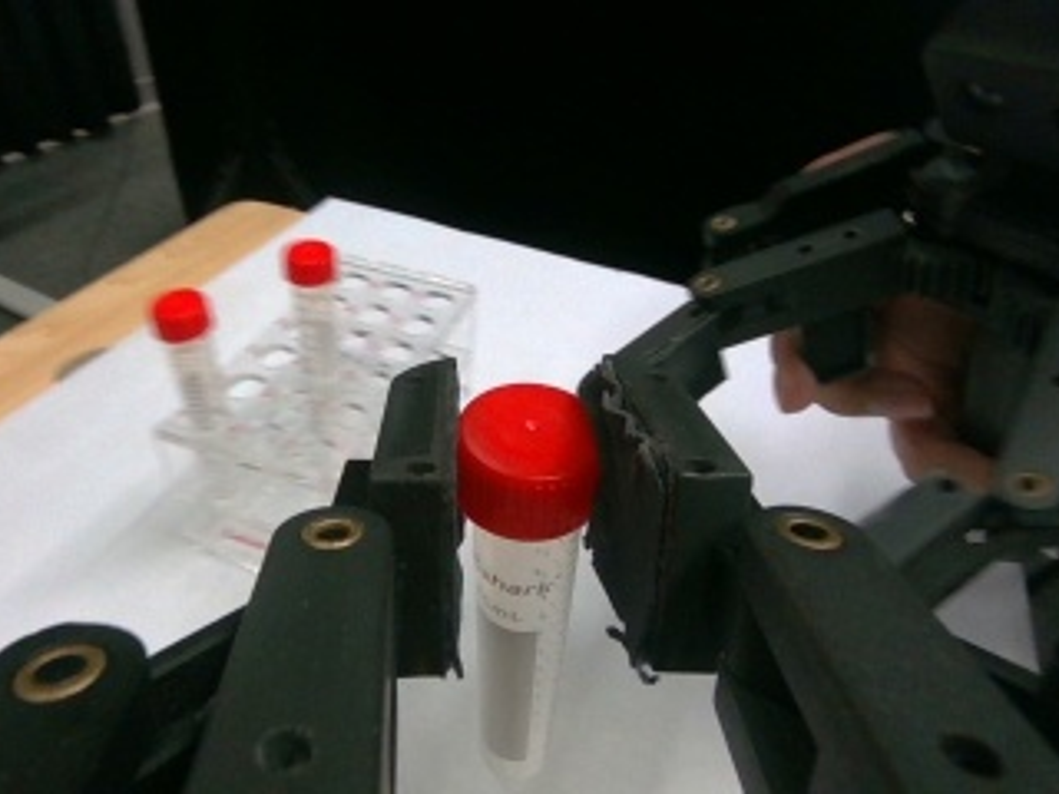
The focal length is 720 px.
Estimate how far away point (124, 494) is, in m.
0.352
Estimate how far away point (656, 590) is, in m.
0.076
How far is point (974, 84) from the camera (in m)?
0.153
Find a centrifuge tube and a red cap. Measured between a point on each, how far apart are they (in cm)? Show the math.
Centrifuge tube: at (180, 312), depth ≈ 25.1 cm
Red cap: at (531, 471), depth ≈ 8.4 cm
Offset in the image plane ≈ 11.3 cm
Depth offset = 25.1 − 8.4 = 16.7 cm
Total distance = √(offset in the image plane² + depth offset²) = √(11.3² + 16.7²) = 20.2 cm
